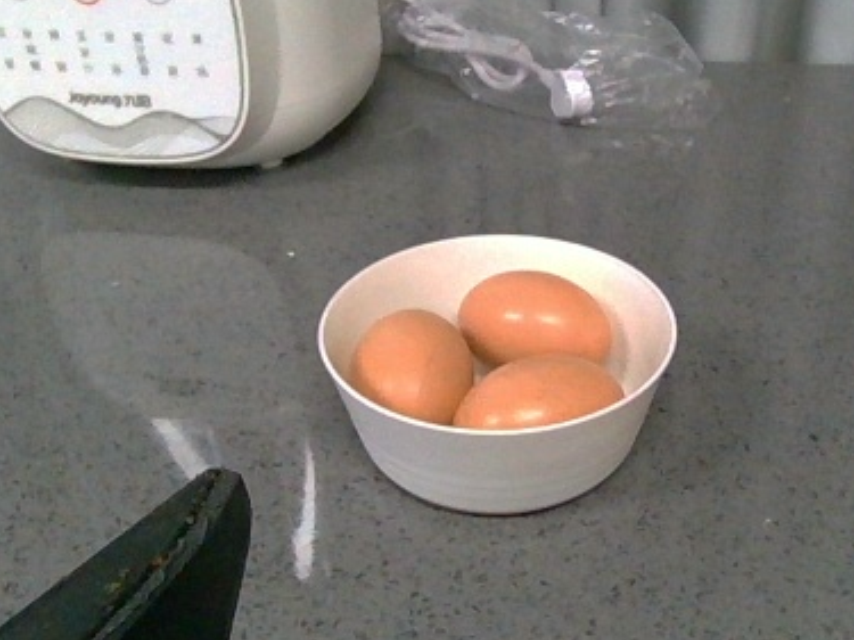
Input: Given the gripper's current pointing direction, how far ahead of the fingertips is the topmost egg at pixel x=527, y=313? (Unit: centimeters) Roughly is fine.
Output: It's 20 cm.
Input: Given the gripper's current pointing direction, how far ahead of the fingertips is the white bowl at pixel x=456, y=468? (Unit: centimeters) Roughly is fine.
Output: It's 13 cm.
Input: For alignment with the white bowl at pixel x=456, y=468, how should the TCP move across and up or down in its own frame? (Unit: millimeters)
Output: Move the gripper 29 mm to the left and 111 mm down.
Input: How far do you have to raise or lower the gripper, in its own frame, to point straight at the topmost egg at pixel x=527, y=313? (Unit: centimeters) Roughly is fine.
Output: Shift 10 cm down.
